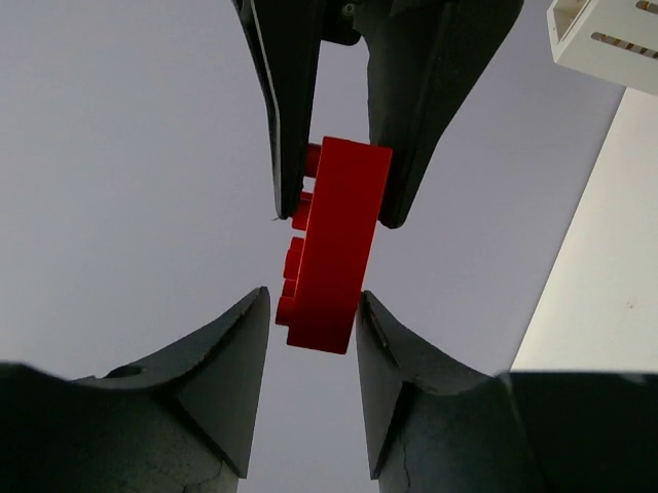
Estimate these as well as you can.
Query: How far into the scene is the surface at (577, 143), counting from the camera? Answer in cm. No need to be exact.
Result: 49cm.
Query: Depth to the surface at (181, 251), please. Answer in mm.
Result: 531mm.
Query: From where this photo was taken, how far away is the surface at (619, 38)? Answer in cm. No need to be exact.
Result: 35cm.
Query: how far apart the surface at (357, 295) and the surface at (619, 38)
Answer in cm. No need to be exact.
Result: 39cm.
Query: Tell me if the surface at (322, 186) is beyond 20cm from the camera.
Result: No.
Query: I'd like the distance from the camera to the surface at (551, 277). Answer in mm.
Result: 494mm.
